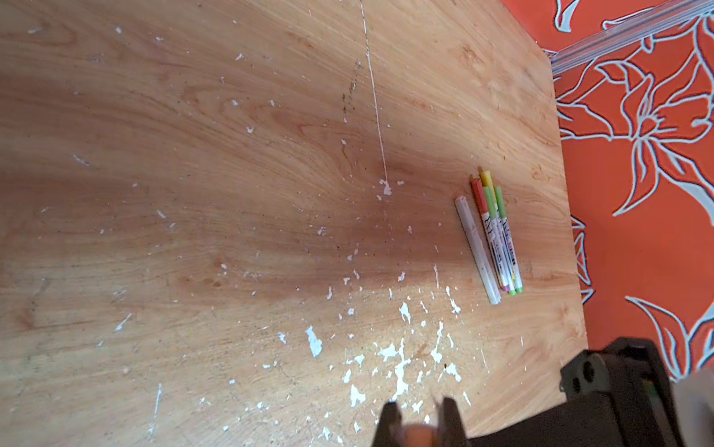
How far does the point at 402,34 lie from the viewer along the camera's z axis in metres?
0.379

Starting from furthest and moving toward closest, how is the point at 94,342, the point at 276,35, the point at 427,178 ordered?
the point at 427,178, the point at 276,35, the point at 94,342

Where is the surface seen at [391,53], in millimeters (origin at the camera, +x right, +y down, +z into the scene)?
(38, -164, 363)

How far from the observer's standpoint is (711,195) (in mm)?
564

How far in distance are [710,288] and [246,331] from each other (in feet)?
2.581

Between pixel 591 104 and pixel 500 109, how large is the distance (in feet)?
1.257

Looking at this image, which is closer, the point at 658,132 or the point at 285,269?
the point at 285,269

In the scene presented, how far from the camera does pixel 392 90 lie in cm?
35.4

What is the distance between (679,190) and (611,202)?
0.397ft

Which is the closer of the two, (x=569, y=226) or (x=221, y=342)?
(x=221, y=342)

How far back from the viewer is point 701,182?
22.70 inches

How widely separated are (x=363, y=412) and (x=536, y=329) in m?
0.344

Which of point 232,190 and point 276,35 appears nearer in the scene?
point 232,190

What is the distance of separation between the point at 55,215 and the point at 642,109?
2.942 ft

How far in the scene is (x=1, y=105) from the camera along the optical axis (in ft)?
0.589

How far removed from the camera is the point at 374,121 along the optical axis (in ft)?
1.090

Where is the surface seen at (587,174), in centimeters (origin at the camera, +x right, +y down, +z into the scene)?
(52.1, -10.4, 73.2)

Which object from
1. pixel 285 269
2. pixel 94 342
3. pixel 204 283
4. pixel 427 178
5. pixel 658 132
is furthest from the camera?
pixel 658 132

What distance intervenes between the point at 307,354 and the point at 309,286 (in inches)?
1.70

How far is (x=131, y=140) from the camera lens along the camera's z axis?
0.208 metres

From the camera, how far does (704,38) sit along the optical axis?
22.95 inches

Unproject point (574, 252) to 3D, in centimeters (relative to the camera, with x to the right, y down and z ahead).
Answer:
(43.9, 5.5, 65.9)

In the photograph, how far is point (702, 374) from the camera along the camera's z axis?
6.6 centimetres
